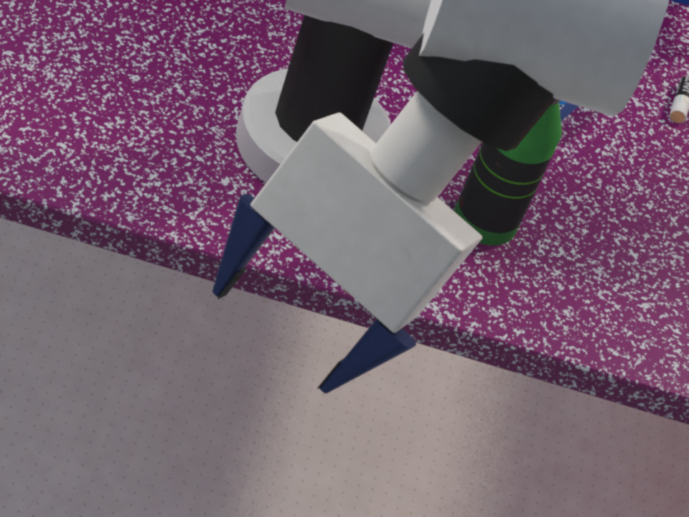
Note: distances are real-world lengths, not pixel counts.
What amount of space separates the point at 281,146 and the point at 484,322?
0.207 meters

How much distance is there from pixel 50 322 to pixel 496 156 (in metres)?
1.021

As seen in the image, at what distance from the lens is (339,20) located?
1.342 meters

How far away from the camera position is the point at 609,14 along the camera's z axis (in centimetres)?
86.1

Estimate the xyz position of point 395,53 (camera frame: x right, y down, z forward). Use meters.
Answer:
(0.043, -0.176, 1.595)

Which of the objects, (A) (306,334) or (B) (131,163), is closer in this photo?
(B) (131,163)

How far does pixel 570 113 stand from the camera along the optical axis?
62.96 inches

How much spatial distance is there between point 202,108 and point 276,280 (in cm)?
17.7

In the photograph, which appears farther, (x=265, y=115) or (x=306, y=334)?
(x=306, y=334)

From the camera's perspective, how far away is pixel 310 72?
1396 mm

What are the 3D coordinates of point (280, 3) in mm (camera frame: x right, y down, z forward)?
(-55, -220, 1601)

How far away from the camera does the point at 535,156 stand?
4.587 ft

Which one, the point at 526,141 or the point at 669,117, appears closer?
the point at 526,141

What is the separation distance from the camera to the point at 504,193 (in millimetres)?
1428

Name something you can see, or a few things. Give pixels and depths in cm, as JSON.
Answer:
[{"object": "battery", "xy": [680, 101], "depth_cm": 162.4}]

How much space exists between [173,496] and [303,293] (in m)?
0.827

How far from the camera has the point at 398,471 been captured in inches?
89.74

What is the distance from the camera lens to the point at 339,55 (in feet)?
4.502
